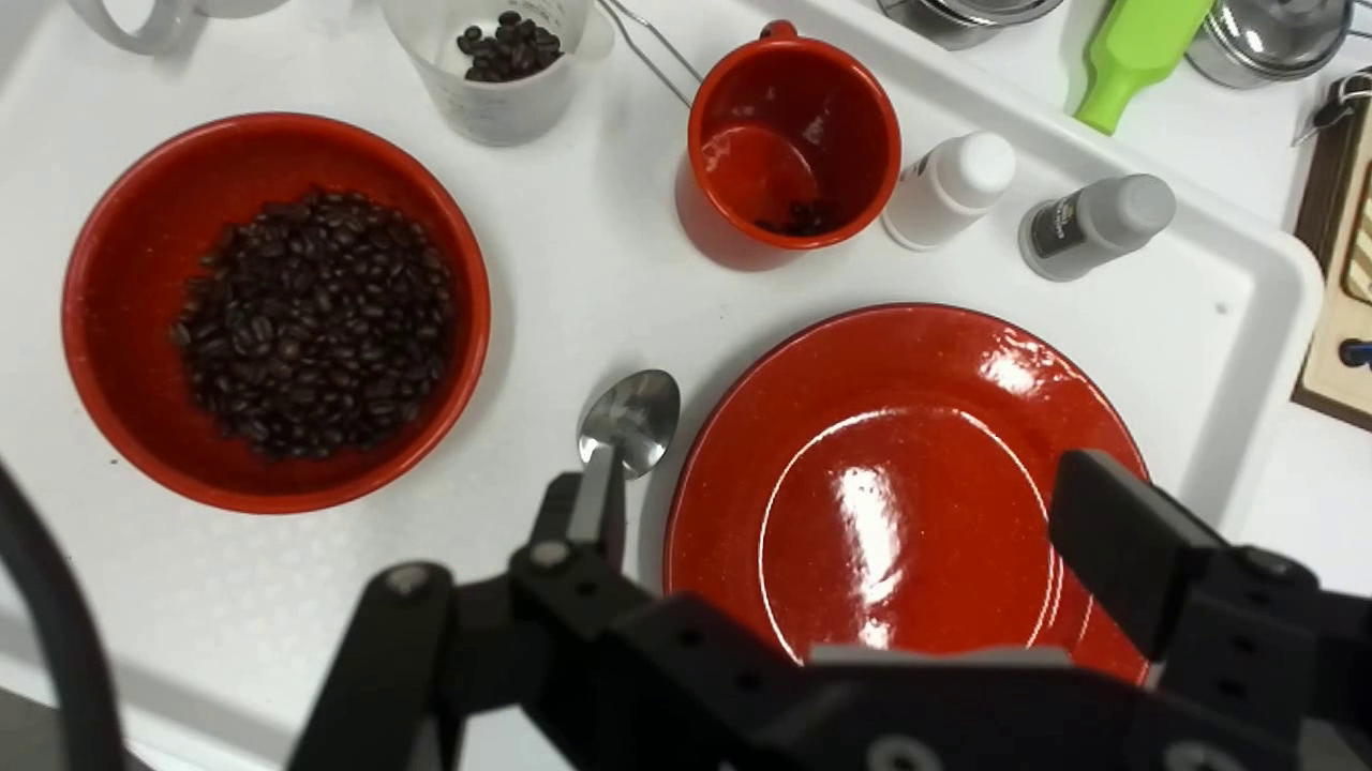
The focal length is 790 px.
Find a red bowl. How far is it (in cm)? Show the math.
Location: (244, 162)
Edge pixels: (276, 114), (276, 512)
Apparent span = 512 - 114 = 398 px
Actual span: about 16.1 cm
Distance = focal length * actual span / apparent span = 790 * 16.1 / 398 = 32.0 cm
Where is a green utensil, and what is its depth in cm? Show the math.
Location: (1127, 60)
Edge pixels: (1097, 33), (1169, 73)
Apparent span = sqrt((1169 - 1097)^2 + (73 - 33)^2) = 82 px
Actual span: about 4.2 cm
Distance = focal length * actual span / apparent span = 790 * 4.2 / 82 = 40.5 cm
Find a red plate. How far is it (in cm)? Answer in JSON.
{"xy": [860, 523], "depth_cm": 39.9}
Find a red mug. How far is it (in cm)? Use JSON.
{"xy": [793, 135], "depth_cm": 38.9}
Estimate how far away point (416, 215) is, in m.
0.348
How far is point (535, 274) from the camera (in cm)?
38.8
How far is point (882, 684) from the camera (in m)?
0.091
